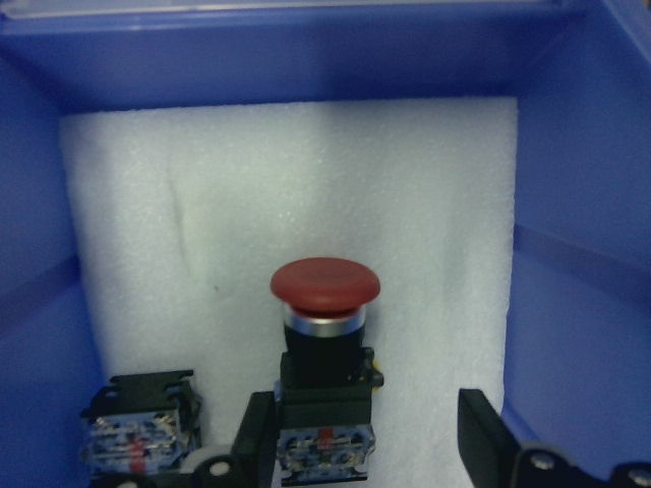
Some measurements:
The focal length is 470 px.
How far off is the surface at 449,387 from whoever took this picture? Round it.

Roughly 8 inches

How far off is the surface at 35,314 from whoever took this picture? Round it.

Roughly 6 inches

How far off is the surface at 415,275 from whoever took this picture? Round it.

Roughly 8 inches

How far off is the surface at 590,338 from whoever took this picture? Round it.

Roughly 6 inches

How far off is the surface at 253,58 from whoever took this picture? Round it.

Roughly 6 inches

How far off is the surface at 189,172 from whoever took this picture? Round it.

Roughly 7 inches

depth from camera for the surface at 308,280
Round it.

Roughly 7 inches

